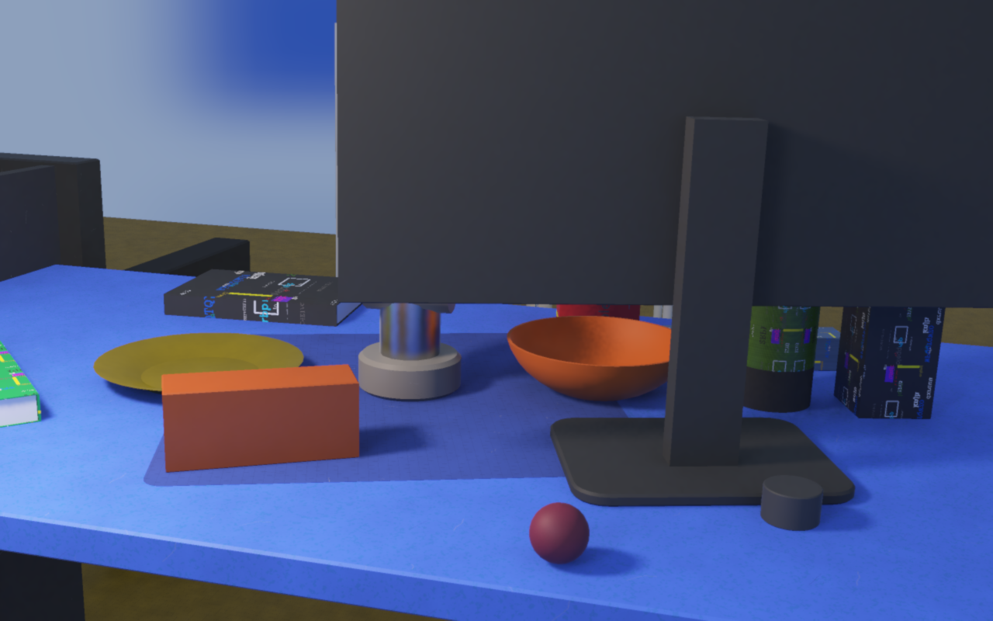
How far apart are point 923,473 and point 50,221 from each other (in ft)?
3.90

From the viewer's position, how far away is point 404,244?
839 mm

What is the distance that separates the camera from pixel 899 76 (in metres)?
0.84

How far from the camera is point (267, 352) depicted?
1136 millimetres

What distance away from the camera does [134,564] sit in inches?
29.98

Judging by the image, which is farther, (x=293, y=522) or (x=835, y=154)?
(x=835, y=154)

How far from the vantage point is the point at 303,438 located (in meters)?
0.88

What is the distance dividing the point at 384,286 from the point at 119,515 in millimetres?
251

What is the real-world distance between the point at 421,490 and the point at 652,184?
290 millimetres

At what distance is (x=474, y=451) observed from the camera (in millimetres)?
920

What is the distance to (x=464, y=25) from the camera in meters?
0.80

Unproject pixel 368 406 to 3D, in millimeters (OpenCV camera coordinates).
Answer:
(-118, 88, 1020)

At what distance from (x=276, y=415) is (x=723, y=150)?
0.40 meters

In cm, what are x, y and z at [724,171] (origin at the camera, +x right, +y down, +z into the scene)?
(16.8, -10.2, 81.9)

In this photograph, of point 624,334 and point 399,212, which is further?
point 624,334

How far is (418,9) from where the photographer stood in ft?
2.62

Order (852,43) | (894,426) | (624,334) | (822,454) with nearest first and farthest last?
(852,43) → (822,454) → (894,426) → (624,334)

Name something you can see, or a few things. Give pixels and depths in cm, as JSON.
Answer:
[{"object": "cylinder", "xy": [791, 502], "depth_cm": 78.4}, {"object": "monitor", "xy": [669, 189], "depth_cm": 84.6}]
